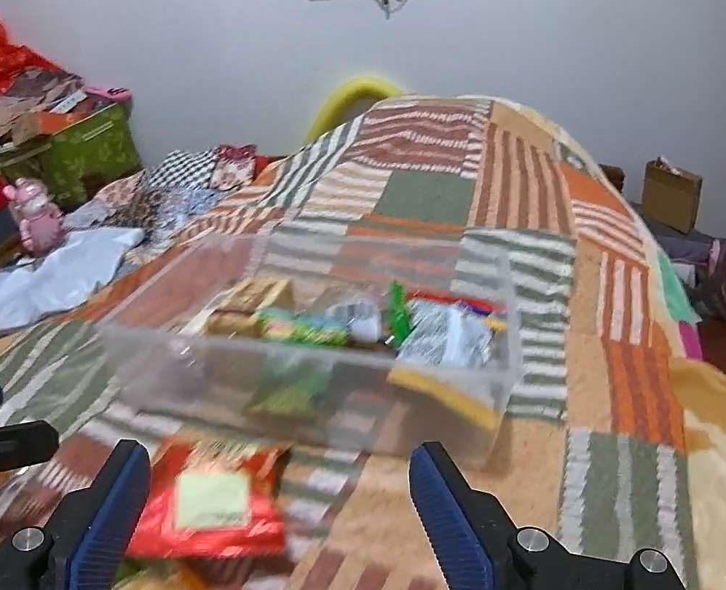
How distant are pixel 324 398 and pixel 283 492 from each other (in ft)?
0.191

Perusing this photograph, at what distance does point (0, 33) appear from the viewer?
1324 millimetres

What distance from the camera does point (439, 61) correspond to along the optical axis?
4.526 feet

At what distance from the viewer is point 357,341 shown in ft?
0.898

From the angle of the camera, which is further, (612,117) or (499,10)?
(612,117)

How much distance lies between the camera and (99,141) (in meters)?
1.447

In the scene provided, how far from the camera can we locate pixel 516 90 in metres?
1.384

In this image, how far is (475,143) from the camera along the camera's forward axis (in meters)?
0.597

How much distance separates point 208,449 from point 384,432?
9.7 centimetres

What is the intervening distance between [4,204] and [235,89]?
0.950 meters

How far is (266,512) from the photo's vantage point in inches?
7.32

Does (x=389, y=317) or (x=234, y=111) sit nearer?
(x=389, y=317)

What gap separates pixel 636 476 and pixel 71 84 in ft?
7.033

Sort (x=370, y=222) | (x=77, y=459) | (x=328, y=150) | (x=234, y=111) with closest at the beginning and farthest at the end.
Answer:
(x=77, y=459) → (x=370, y=222) → (x=328, y=150) → (x=234, y=111)

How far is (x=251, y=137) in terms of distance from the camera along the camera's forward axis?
1656 millimetres

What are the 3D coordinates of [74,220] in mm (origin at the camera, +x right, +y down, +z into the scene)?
(-719, -209, 967)

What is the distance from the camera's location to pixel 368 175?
572 millimetres

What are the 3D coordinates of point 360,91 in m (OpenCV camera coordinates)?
(0.015, -0.714, 1.476)

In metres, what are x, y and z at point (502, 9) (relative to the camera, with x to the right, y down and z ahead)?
(0.502, -0.938, 1.222)

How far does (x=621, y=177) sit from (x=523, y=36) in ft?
2.303

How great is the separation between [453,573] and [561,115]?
1647 millimetres

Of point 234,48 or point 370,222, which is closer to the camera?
point 370,222

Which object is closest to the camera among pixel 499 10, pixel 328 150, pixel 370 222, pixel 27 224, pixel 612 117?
pixel 370 222
